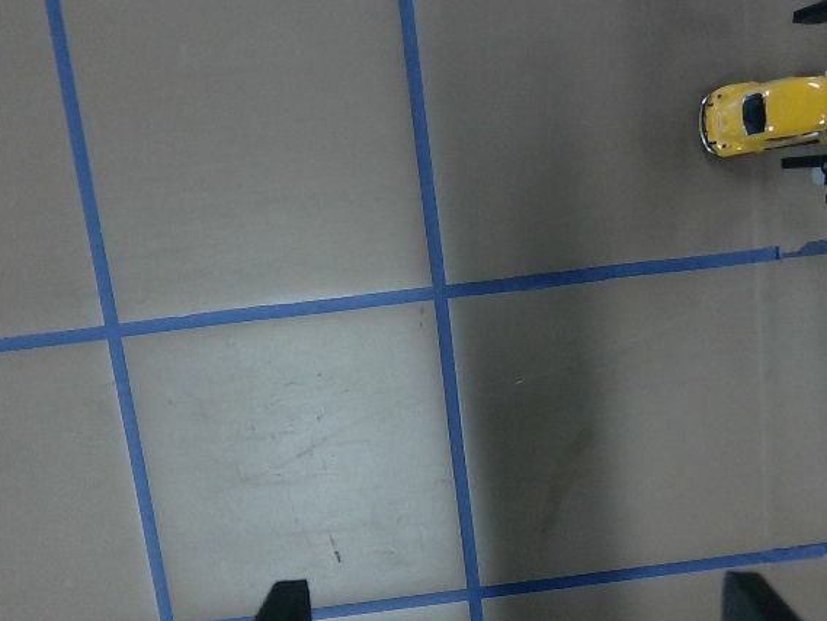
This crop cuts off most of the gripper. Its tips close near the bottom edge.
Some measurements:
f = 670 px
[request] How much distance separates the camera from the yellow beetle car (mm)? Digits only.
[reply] 456
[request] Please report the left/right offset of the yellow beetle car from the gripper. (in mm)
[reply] 181 right
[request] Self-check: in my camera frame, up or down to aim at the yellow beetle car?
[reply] up
